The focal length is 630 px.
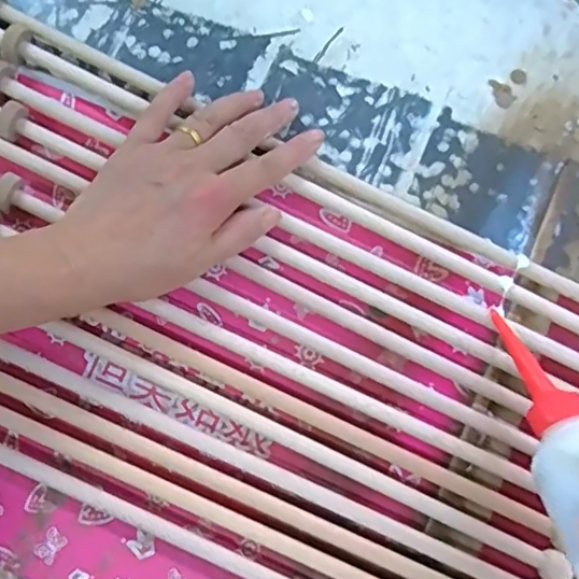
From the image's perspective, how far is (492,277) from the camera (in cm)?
42.0

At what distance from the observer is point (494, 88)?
0.455 metres

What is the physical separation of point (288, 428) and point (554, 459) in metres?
0.140

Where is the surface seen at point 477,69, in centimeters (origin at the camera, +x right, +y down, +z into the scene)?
(12.5, -15.1, 45.5)

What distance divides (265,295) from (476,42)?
233 mm

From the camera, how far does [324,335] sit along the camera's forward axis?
0.404 m

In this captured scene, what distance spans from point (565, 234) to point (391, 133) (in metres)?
0.129

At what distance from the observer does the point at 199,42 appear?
1.400 feet

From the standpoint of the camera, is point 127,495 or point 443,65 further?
point 443,65

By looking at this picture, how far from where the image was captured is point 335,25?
0.445 m

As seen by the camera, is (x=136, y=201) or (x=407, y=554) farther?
(x=407, y=554)

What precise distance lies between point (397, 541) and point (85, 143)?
1.032 feet

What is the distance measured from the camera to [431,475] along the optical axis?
397 mm

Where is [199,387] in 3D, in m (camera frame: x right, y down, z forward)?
(-0.057, 0.061, 0.385)

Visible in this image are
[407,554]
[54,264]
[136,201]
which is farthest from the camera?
[407,554]

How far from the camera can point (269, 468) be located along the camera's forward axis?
38.1 cm

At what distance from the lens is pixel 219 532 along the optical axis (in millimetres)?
369

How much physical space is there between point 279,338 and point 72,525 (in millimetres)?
168

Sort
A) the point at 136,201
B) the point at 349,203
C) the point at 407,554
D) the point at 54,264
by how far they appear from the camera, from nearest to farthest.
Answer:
the point at 54,264 → the point at 136,201 → the point at 407,554 → the point at 349,203

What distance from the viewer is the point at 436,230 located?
1.409 feet

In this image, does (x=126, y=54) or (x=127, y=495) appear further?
(x=126, y=54)

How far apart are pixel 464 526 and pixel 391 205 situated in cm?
20.2

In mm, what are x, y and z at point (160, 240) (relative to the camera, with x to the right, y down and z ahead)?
(-73, -27, 344)
